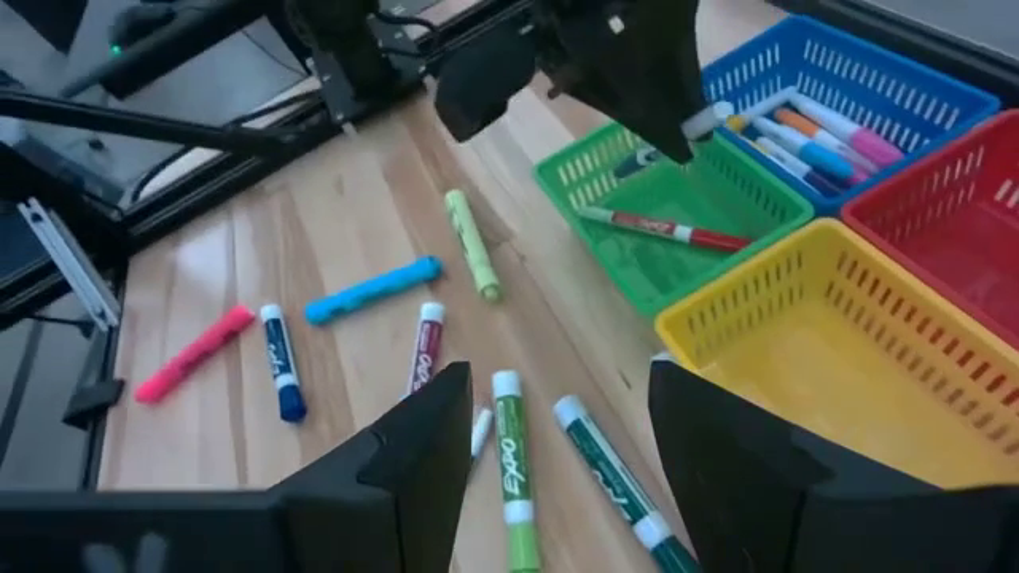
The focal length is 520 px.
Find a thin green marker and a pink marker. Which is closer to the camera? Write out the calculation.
Thin green marker: at (621, 491), depth ≈ 27.2 cm
Pink marker: at (239, 319), depth ≈ 45.9 cm
Depths: 27.2 < 45.9
Closer: thin green marker
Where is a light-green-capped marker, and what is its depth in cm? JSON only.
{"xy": [457, 209], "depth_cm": 43.5}
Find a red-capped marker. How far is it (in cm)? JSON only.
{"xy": [659, 228], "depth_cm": 36.2}
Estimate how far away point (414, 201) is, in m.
0.487
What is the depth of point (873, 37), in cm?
39.9
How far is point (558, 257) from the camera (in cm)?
39.2
